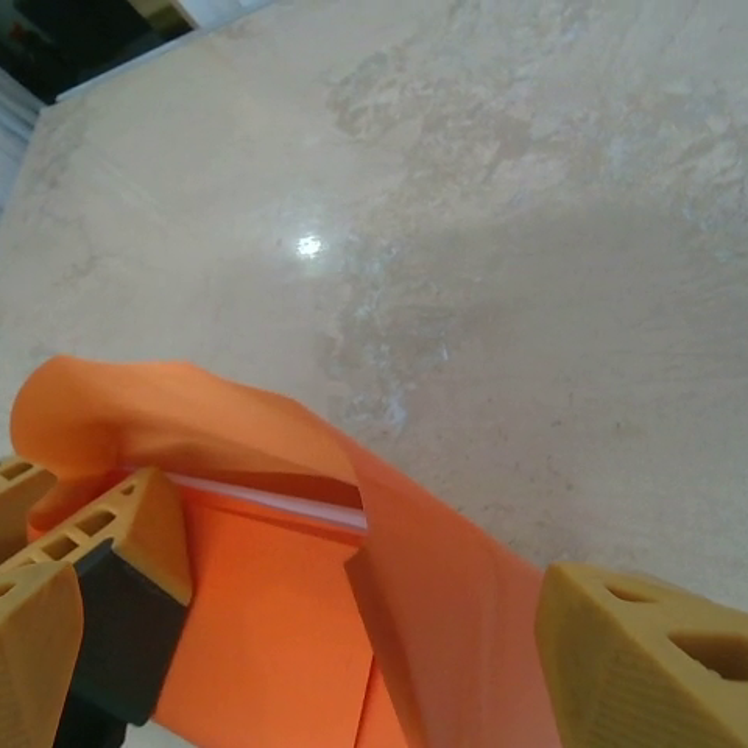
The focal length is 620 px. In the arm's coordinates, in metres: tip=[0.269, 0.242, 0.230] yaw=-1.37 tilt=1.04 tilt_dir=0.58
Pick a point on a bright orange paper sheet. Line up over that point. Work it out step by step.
Bright orange paper sheet: pixel (418, 616)
Going straight down, the gripper lands at: (363, 601)
Gap right in the picture ≈ 0.004 m
Gap up in the picture ≈ -0.002 m
Picture right, in the arm's axes = (cos(yaw), sin(yaw)) = (cos(-1.37), sin(-1.37)) = (0.199, -0.980)
Picture up, in the arm's axes = (-sin(yaw), cos(yaw)) = (0.980, 0.199)
Move = gap right * picture right + gap up * picture up = 0.004 * (0.199, -0.980) + (-0.002) * (0.980, 0.199) = (-0.001, -0.004) m
Target = tip + move = (0.269, 0.242) + (-0.001, -0.004) = (0.268, 0.238) m
Length of the move = sqrt((-0.001)^2 + (-0.004)^2) = 0.004 m
Lined up before moving (within 0.02 m)? 0.004 < 0.02, so yes
